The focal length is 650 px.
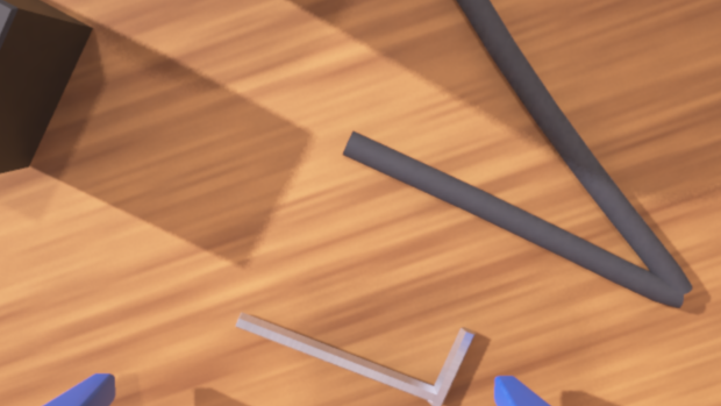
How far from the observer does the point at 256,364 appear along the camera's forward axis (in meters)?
0.174

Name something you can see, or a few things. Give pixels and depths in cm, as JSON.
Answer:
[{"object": "hex key", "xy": [366, 367], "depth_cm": 17.1}]

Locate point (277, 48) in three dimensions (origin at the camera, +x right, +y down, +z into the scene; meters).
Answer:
(-0.021, -0.038, 0.160)

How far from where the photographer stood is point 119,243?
0.167 meters

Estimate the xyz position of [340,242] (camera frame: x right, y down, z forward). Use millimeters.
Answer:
(-5, 10, 169)

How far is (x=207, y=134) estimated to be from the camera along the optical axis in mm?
163

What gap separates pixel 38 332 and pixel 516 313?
0.126 meters

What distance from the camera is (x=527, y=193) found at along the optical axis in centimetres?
16.8

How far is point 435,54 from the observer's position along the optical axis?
16.2 cm

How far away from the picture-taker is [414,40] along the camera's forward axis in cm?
16.1

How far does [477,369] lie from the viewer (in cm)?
17.6

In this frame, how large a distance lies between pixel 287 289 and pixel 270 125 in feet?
0.141

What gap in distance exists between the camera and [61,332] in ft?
0.560

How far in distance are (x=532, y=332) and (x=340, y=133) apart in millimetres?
74

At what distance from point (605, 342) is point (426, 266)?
0.053 metres
